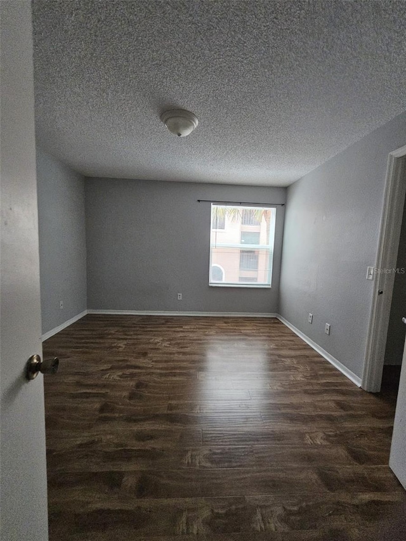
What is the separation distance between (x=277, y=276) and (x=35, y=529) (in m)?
4.00

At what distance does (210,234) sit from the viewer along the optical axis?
3.96m

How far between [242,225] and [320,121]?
219cm

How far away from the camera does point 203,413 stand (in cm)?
161

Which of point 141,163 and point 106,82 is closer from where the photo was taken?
point 106,82

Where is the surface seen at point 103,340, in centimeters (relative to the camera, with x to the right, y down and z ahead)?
(-134, 95, 286)

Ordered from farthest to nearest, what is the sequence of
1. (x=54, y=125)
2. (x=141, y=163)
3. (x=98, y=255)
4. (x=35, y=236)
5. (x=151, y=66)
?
(x=98, y=255) → (x=141, y=163) → (x=54, y=125) → (x=151, y=66) → (x=35, y=236)

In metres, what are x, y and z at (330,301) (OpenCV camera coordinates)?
(1.52, 0.37, 2.52)

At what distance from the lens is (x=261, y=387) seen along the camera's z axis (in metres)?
1.94

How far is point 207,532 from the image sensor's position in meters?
0.94

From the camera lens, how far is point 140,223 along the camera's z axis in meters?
3.88

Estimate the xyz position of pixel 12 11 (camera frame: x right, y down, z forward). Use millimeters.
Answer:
(-429, -583, 476)

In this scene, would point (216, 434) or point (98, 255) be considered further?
point (98, 255)

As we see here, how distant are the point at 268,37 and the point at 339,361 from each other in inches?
110

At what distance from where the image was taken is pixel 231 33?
1.15 m

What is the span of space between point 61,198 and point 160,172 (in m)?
1.52

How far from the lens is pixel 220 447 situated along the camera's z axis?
1.34m

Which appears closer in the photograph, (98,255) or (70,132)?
(70,132)

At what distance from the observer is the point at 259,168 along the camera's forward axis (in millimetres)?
3055

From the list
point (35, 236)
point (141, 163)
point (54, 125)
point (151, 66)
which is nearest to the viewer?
point (35, 236)

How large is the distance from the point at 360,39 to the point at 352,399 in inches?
98.2

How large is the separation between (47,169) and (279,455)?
12.7 feet

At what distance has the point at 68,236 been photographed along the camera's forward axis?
333cm
